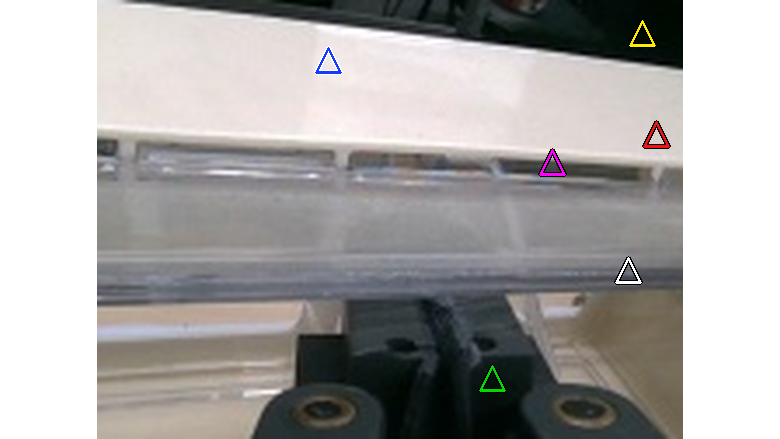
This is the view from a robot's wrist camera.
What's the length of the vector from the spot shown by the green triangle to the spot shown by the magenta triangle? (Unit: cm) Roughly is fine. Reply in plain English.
The Euclidean distance from the spot shown by the green triangle to the spot shown by the magenta triangle measures 11 cm.
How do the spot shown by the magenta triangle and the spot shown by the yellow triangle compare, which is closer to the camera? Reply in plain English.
Of the spot shown by the magenta triangle and the spot shown by the yellow triangle, the one in front from the camera's view is the spot shown by the magenta triangle.
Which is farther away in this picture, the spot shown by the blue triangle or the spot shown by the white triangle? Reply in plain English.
Seen from the camera, of the spot shown by the blue triangle and the spot shown by the white triangle the further one is the spot shown by the blue triangle.
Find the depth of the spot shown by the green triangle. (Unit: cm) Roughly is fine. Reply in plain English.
The spot shown by the green triangle sits 8 cm from the camera.
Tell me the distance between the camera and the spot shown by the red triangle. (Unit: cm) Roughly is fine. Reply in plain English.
The spot shown by the red triangle sits 21 cm from the camera.
